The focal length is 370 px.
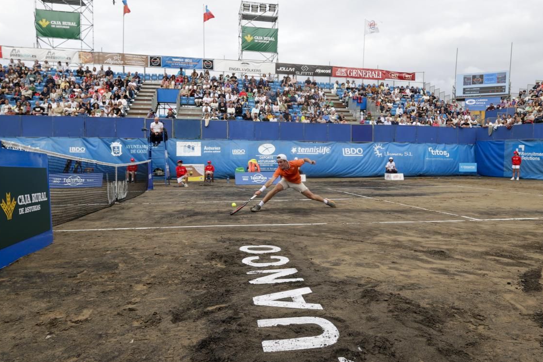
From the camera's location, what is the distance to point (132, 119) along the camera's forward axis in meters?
22.4

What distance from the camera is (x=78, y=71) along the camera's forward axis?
3146 cm

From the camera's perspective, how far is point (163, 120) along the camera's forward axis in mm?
22369

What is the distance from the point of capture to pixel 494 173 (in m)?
27.1

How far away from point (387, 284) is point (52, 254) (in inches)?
191

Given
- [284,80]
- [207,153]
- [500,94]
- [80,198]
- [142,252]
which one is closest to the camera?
[142,252]

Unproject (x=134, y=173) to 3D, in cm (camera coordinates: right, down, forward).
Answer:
(-615, -37, 1719)

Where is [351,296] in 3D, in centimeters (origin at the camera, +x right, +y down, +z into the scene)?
(86, 122, 396)

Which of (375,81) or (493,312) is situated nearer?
(493,312)

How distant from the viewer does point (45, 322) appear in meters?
3.52

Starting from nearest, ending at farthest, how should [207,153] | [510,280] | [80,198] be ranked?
[510,280]
[80,198]
[207,153]

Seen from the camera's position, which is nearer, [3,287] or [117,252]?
[3,287]

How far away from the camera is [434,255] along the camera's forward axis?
5581 millimetres

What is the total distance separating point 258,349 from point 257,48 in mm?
40568

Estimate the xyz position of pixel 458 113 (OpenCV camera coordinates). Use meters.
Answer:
(20.40, -7.40, 39.23)

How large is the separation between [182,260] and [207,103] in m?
23.9

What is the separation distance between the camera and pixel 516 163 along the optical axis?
23484mm

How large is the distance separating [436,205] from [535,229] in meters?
4.18

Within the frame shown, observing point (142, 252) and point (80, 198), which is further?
point (80, 198)

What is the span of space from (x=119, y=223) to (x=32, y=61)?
31777 mm

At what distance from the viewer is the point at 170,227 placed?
26.0 feet

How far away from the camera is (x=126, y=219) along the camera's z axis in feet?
29.8

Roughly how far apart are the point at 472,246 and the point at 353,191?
10379 mm
